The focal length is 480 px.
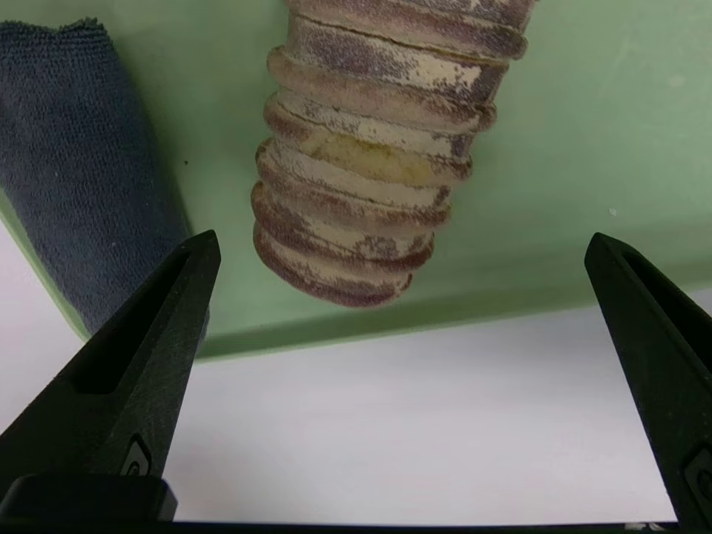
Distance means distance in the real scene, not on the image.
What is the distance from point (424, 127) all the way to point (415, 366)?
124 millimetres

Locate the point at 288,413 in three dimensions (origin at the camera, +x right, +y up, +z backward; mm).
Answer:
(-35, -77, -252)

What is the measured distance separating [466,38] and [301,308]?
13.3 cm

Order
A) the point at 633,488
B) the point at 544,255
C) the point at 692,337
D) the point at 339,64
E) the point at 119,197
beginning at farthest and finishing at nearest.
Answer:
the point at 633,488, the point at 544,255, the point at 119,197, the point at 339,64, the point at 692,337

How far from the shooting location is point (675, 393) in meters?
0.080

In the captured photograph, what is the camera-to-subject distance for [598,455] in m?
0.223

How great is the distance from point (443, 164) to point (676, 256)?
9.9 cm

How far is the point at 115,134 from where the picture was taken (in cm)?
15.3

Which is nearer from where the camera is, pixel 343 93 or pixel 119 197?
pixel 343 93

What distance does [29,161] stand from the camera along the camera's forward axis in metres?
0.153

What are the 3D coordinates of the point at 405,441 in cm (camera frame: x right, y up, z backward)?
(2.5, -8.9, -24.4)

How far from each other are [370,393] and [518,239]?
10.5 centimetres

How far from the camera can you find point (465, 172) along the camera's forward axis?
0.143 m

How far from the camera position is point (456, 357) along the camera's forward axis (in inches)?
8.41

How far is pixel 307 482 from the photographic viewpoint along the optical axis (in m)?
0.275

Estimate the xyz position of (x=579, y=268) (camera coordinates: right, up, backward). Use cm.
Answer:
(8.4, 0.0, -18.0)

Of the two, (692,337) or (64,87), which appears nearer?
(692,337)

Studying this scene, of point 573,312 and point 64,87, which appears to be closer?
point 64,87

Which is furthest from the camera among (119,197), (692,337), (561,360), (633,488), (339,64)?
(633,488)

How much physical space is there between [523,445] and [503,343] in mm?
61

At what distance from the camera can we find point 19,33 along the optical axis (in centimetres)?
13.7

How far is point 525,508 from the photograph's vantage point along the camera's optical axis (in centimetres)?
24.9
